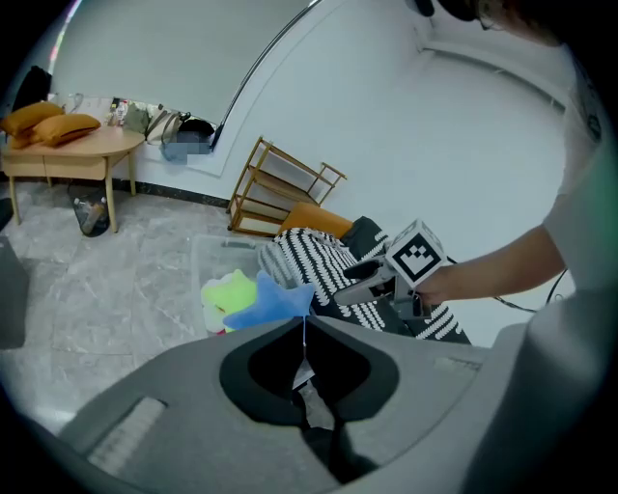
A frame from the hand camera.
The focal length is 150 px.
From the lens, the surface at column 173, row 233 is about 727 mm away.
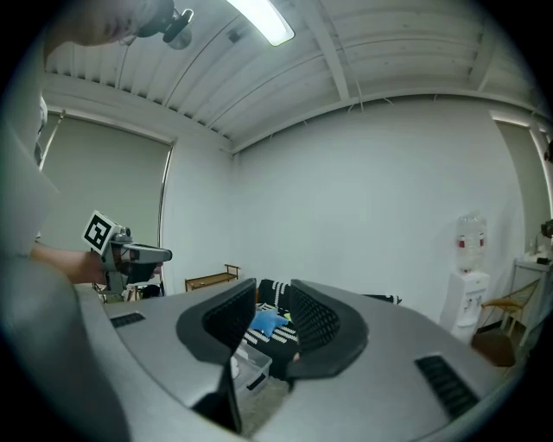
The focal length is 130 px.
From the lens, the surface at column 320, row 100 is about 1233 mm away.
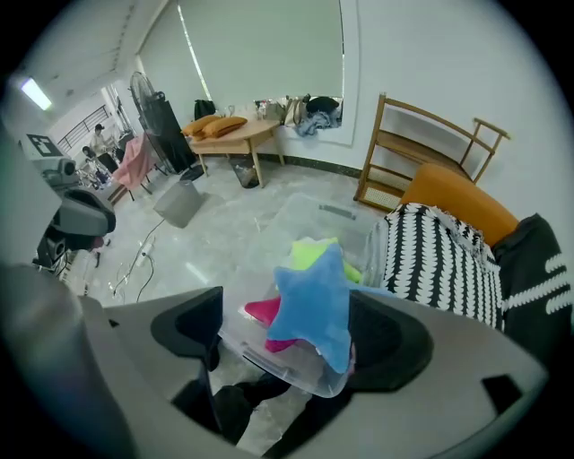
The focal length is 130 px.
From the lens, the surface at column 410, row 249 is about 316 mm away.
